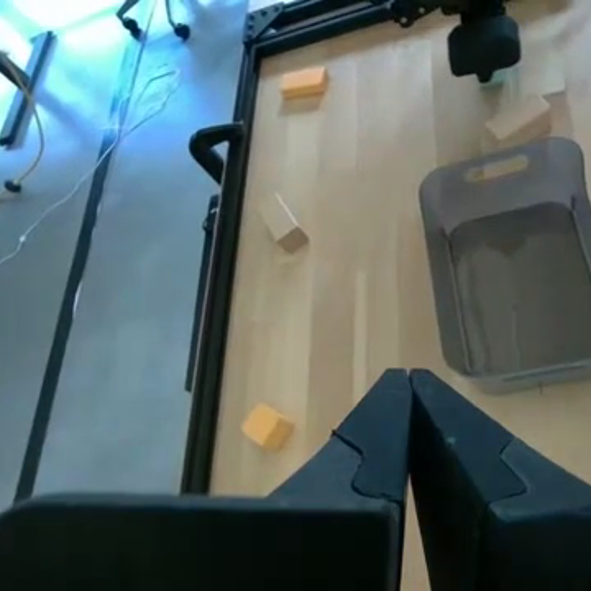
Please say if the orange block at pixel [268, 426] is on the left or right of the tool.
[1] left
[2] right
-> 1
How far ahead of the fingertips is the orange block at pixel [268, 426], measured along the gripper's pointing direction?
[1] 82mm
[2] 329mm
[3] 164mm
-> 2
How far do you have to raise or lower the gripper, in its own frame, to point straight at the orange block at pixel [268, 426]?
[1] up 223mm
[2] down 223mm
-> 2
